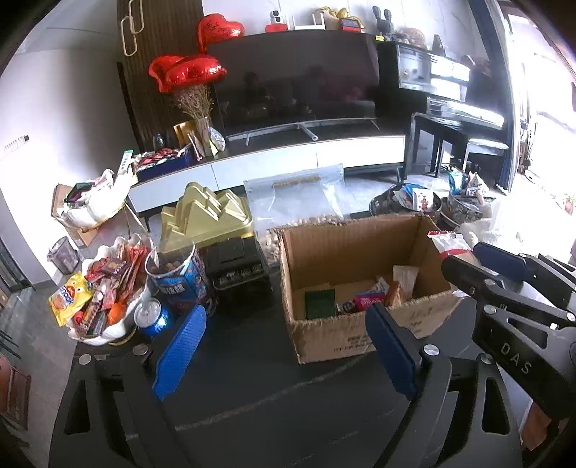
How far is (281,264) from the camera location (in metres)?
0.263

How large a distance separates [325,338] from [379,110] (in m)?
1.772

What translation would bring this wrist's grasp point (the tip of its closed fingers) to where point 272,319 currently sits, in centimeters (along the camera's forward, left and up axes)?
(24.4, 2.2, -9.7)

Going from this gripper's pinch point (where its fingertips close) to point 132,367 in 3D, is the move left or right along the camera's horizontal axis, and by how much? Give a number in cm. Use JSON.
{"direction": "left", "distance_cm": 5.8}

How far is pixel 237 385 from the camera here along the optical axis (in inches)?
11.35

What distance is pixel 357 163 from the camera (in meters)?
1.349

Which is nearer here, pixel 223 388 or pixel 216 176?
pixel 223 388

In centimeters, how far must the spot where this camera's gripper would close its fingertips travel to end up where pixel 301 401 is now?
23.3

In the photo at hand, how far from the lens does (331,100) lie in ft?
4.308

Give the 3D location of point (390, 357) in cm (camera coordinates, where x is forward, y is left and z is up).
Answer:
(7.9, -4.6, -4.9)

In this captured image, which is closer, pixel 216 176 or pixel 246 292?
pixel 246 292

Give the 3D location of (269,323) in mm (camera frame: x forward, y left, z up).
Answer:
(369, 27, -137)

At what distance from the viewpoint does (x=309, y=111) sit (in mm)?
1357

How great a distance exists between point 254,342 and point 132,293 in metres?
0.230

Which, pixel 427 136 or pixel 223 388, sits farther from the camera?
pixel 427 136

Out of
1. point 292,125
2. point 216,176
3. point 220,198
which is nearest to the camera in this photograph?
point 220,198

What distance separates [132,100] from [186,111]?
0.533 m

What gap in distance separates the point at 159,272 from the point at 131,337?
17.9 centimetres

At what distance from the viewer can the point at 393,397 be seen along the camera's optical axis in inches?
9.33

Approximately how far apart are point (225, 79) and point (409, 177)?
5.075 feet

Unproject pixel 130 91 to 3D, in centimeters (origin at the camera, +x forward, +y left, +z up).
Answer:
(103.1, 114.5, 112.8)

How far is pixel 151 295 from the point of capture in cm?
32.7

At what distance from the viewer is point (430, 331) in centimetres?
28.0

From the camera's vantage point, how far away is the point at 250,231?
1.423ft

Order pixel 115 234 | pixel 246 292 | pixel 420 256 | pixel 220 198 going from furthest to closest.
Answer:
pixel 115 234 > pixel 220 198 > pixel 246 292 > pixel 420 256

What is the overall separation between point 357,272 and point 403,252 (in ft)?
0.297

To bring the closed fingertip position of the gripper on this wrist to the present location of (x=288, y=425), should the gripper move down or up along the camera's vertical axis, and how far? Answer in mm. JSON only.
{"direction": "down", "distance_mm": 219}
